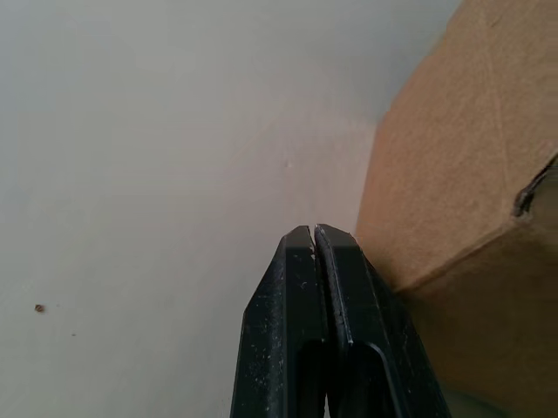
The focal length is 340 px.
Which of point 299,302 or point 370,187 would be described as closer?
point 299,302

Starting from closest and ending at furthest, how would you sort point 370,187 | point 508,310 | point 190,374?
point 508,310, point 190,374, point 370,187

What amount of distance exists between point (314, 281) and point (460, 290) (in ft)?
0.087

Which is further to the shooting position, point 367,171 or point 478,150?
point 367,171

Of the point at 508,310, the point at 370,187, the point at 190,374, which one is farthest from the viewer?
the point at 370,187

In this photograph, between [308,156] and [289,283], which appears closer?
[289,283]

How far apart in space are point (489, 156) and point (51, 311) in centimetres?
11.0

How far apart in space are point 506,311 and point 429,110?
58 mm

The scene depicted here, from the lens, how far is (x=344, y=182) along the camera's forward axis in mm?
126

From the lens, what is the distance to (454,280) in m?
0.060

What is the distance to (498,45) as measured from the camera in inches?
3.02

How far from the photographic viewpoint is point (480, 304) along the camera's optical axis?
6.2cm

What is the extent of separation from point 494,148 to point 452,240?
0.019m

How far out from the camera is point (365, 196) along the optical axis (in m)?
0.123

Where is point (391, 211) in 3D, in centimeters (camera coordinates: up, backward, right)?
(-0.1, -9.3, 3.0)

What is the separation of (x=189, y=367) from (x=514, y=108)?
0.309 ft

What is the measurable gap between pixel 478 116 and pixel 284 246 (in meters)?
0.050

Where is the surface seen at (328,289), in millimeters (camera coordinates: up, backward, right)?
(-16, -69, 10)

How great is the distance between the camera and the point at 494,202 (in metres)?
0.057

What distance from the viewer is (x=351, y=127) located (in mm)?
141

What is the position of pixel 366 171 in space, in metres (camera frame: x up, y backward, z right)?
(0.014, -0.132, 0.034)

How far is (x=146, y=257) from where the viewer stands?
3.88 inches

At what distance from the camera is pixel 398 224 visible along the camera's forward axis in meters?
0.085
